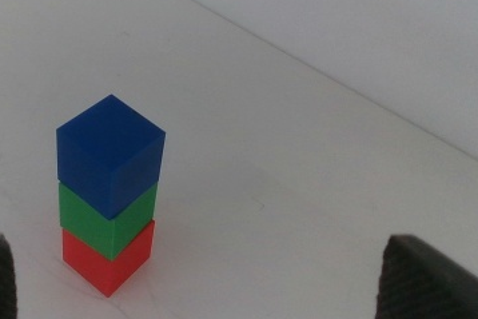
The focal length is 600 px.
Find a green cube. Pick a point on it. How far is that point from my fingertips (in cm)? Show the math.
Where the fingertips would meet: pixel (202, 272), depth ≈ 11.9 cm
Green cube: pixel (107, 234), depth ≈ 41.7 cm
Ahead = object depth - fingertip depth = 41.7 - 11.9 = 29.8 cm
Right of the fingertips ≈ -4.9 cm
Down from the fingertips ≈ 5.3 cm
Straight-line distance = sqrt(ahead^2 + right^2 + down^2) = sqrt(29.8^2 + (-4.9)^2 + 5.3^2) = 30.7 cm
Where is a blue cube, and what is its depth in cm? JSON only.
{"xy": [110, 140], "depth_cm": 37.9}
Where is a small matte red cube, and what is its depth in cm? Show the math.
Pixel: (107, 272)
Edges: (69, 264), (149, 256)
Apparent size = sqrt((149 - 69)^2 + (264 - 256)^2) = 80 px
Physical size ≈ 6.4 cm
Distance = focal length * physical size / apparent size = 600 * 6.4 / 80 = 48.0 cm
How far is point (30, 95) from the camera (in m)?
0.606
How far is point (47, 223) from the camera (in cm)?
51.6
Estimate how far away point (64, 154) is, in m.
0.388
